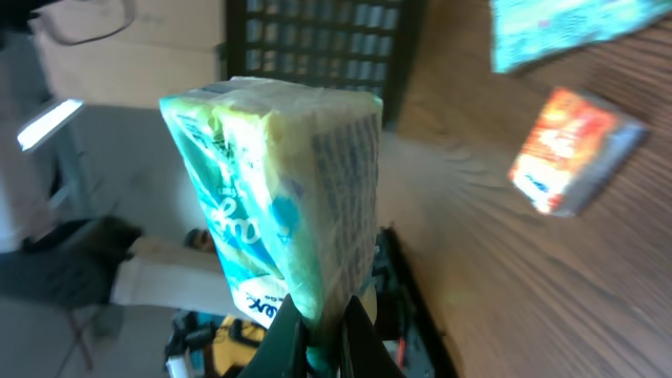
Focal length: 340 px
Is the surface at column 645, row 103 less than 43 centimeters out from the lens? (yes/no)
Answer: Yes
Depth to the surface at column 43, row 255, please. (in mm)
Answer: Roughly 305 millimeters
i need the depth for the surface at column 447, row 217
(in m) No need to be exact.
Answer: Roughly 0.40 meters
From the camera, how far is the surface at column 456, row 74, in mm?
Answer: Roughly 396 millimeters
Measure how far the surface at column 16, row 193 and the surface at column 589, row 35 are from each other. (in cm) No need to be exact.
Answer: Roughly 47 centimeters
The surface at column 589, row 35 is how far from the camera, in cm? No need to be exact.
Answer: Roughly 22 centimeters
